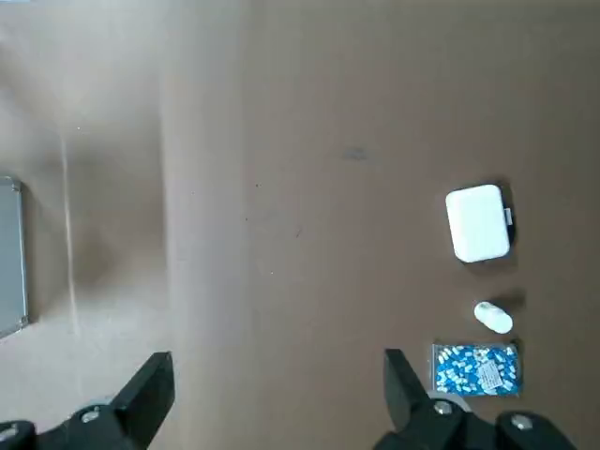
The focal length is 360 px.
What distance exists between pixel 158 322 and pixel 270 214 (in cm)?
25.5

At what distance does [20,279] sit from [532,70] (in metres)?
0.86

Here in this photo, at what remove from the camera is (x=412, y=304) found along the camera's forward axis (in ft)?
1.88

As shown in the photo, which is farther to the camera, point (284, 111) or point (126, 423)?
point (284, 111)

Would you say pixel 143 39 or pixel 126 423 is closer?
pixel 126 423

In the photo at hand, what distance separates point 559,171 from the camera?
553mm

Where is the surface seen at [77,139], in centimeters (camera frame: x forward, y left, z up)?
(57.7, 35.9, 14.0)

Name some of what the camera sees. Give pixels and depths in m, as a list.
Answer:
- white box (478, 222): 0.531 m
- blue pill packet (475, 368): 0.567 m
- small white bottle (494, 318): 0.523 m

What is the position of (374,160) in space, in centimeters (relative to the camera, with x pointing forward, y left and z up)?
(56.2, -11.3, 10.2)

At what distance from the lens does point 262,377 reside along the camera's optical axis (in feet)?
1.94

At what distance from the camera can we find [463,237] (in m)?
0.54

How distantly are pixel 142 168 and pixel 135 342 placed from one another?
286 millimetres

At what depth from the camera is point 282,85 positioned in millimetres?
559

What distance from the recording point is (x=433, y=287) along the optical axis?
572 mm

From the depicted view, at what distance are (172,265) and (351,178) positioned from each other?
1.039 feet

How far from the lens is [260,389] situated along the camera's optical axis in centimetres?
59.1

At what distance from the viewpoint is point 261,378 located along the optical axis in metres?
0.59
